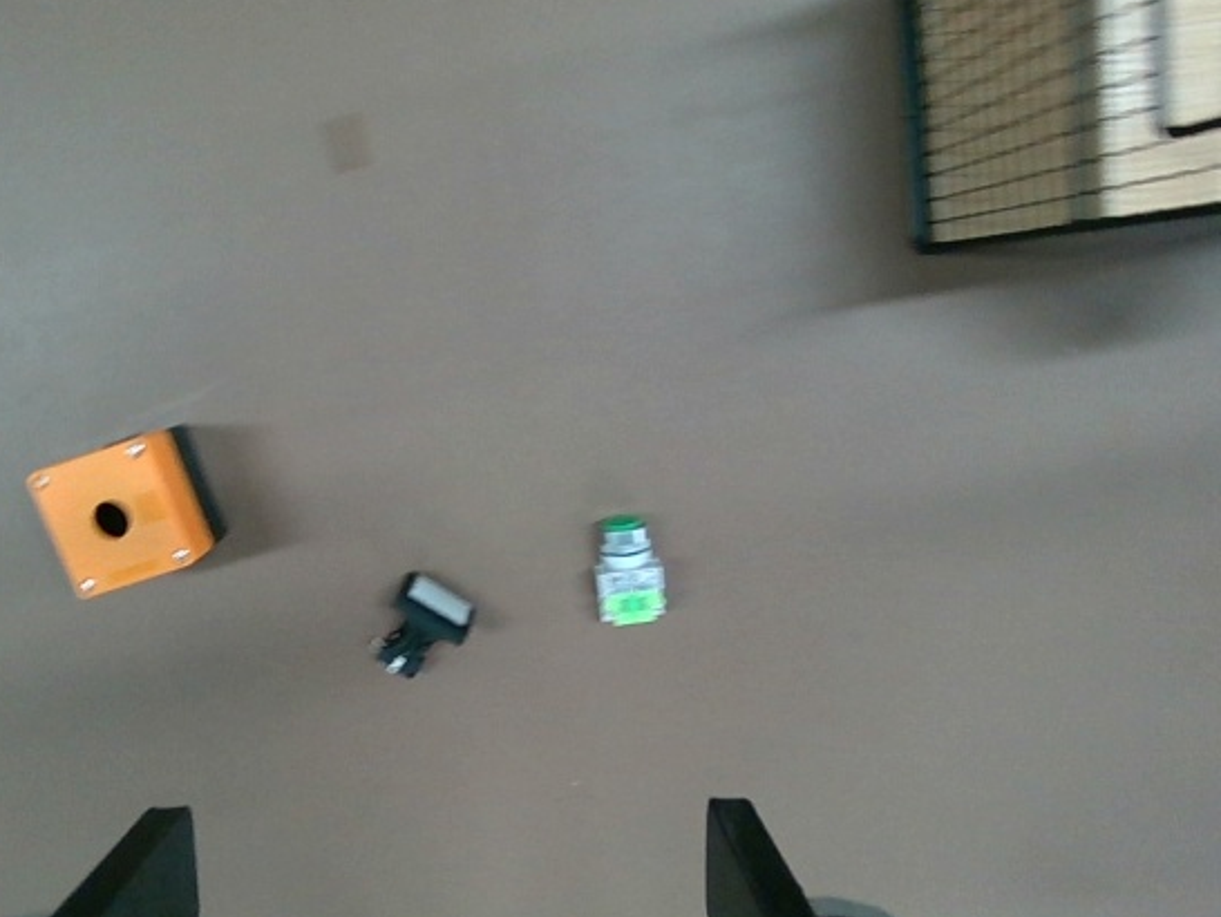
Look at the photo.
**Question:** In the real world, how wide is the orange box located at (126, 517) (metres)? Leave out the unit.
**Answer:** 0.08

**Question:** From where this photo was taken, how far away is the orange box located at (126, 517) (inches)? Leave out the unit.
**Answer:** 20

